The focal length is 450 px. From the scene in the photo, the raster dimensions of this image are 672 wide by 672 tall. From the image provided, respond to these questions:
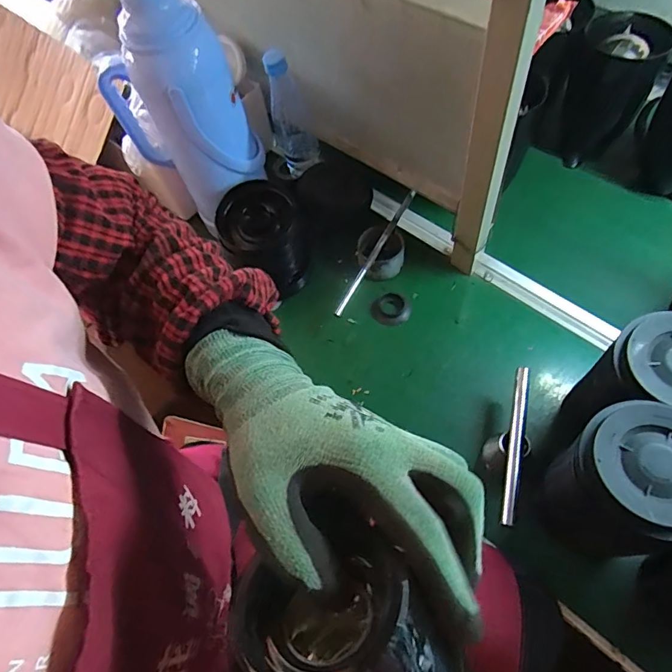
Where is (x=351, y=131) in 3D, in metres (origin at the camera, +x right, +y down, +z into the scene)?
(0.027, -0.321, 0.760)

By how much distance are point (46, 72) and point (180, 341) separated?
75.0cm

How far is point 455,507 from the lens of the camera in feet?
0.699

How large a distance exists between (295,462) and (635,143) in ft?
2.626

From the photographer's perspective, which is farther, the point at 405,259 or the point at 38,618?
the point at 405,259

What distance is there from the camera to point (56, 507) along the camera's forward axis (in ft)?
0.648

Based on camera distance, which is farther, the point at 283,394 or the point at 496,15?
the point at 496,15

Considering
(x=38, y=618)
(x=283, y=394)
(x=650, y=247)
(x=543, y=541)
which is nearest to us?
(x=38, y=618)

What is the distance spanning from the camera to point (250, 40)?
72.3cm

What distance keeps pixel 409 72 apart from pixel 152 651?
0.652 meters

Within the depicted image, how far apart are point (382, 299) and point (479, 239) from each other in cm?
17.4

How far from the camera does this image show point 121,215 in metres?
0.329

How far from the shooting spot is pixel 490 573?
456mm

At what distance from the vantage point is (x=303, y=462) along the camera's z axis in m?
0.212

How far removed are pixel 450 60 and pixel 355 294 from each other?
337 mm

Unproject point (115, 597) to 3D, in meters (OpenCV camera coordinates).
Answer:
(-0.102, 0.122, 0.205)

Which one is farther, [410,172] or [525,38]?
[410,172]

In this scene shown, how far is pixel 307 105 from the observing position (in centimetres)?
77.4

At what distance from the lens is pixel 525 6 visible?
0.412 metres

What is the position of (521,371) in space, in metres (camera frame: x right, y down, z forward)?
(0.237, 0.048, 0.564)

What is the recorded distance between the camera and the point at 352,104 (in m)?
0.706

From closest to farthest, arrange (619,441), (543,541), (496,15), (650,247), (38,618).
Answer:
(38,618), (619,441), (496,15), (543,541), (650,247)

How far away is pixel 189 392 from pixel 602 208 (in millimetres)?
715
